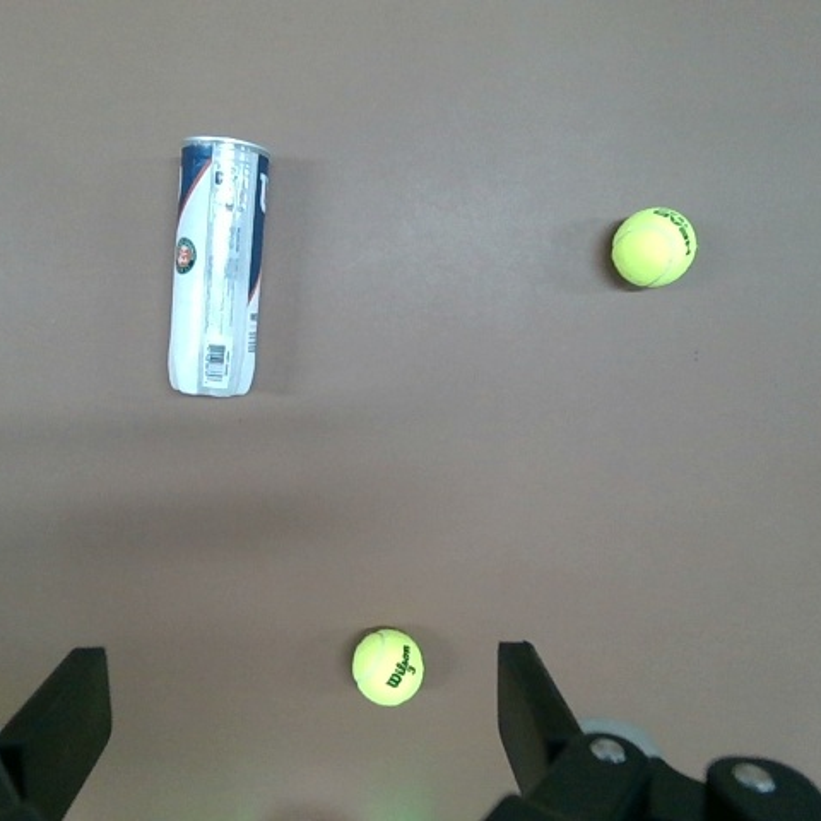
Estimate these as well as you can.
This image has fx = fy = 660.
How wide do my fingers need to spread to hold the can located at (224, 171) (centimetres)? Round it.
7 centimetres

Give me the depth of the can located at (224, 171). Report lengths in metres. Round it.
0.54 metres

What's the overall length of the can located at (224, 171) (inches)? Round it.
8 inches

